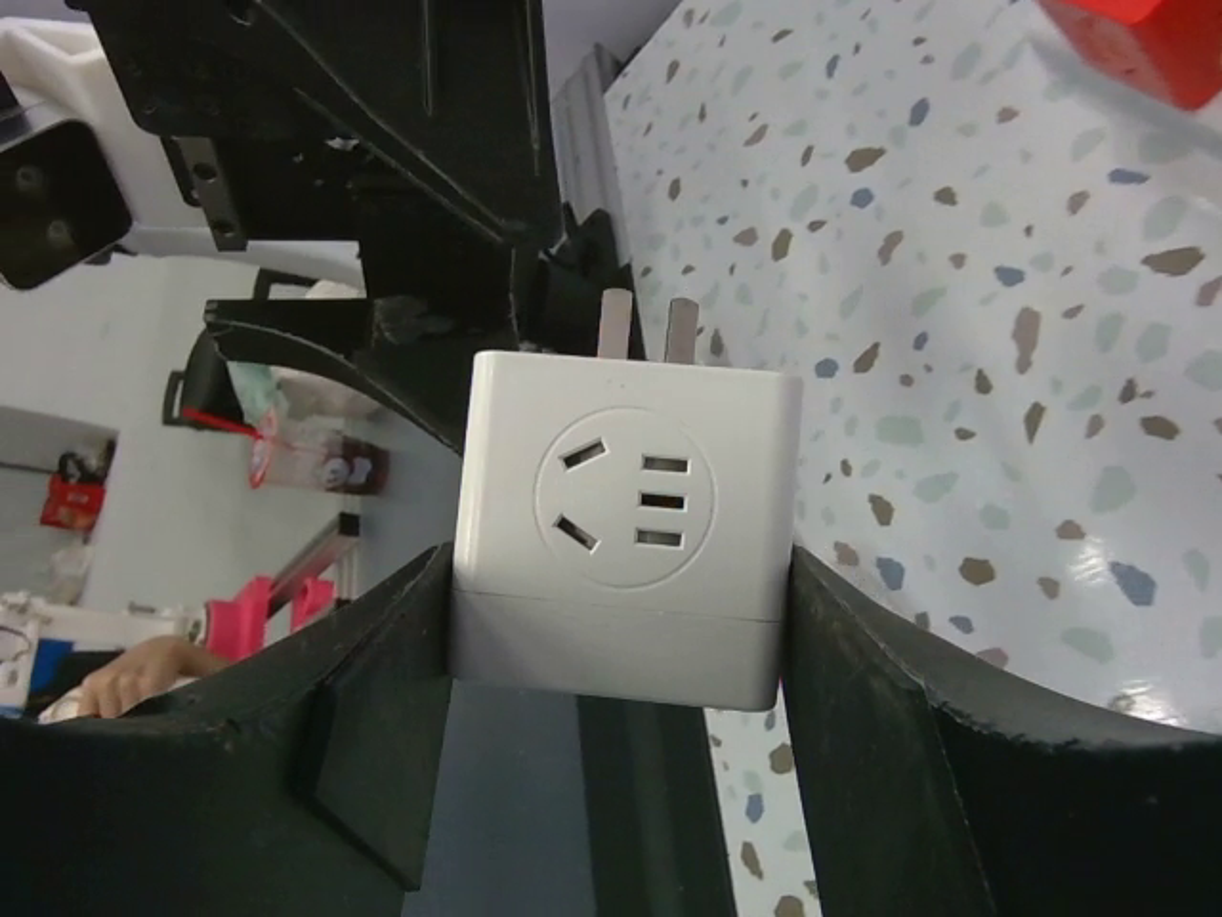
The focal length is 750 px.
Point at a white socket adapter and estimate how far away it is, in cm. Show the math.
Pixel: (625, 539)
Opposite edges: (609, 697), (641, 364)
Apparent span = sqrt((641 - 609)^2 + (697 - 364)^2) = 335 px
Physical span ≈ 5.8 cm
Distance = focal length * physical span / apparent span = 750 * 5.8 / 335 = 13.0 cm
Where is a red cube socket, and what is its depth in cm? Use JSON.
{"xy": [1159, 46], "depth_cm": 24.7}
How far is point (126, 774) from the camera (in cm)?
4.8
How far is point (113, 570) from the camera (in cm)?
201.2
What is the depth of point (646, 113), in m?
0.620
